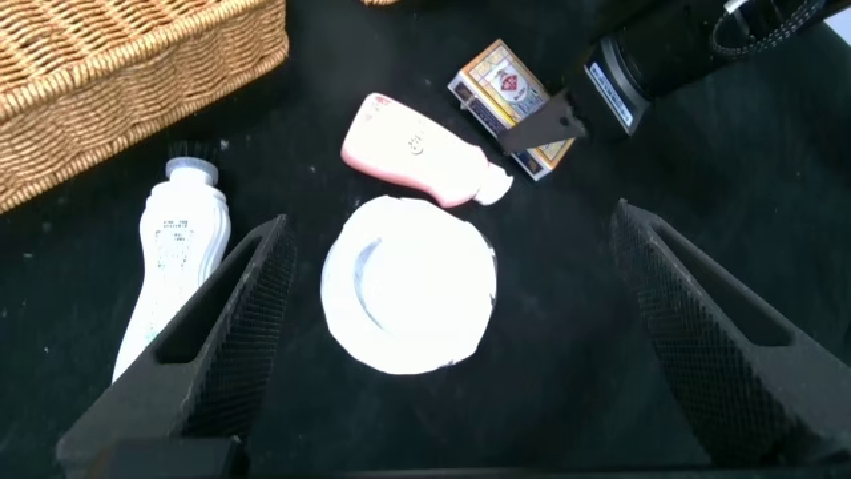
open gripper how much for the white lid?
9.8 cm.

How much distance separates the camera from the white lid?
24.3 cm.

